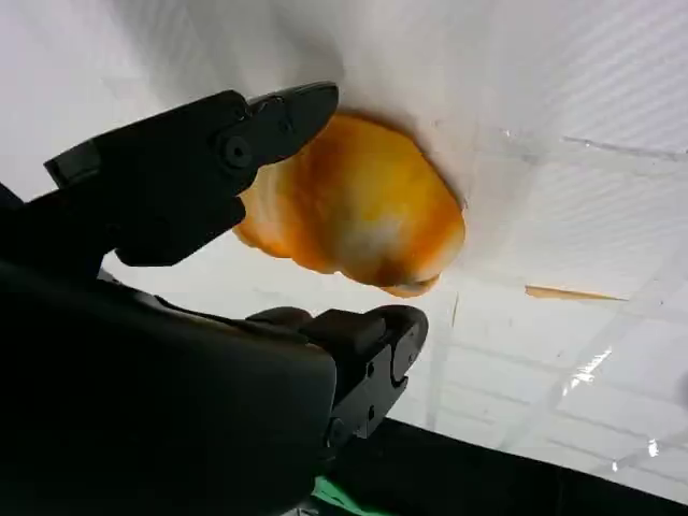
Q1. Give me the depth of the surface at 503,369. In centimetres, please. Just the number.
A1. 30.0

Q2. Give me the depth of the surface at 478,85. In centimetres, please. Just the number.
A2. 13.2

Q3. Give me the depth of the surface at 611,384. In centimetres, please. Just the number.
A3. 26.3

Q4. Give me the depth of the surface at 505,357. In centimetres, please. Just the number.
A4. 28.3

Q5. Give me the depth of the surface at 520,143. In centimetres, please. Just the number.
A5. 14.3

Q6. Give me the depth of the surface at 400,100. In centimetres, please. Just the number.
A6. 14.6

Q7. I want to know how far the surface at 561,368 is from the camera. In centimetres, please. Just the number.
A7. 26.9

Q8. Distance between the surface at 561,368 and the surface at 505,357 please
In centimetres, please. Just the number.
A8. 3.4

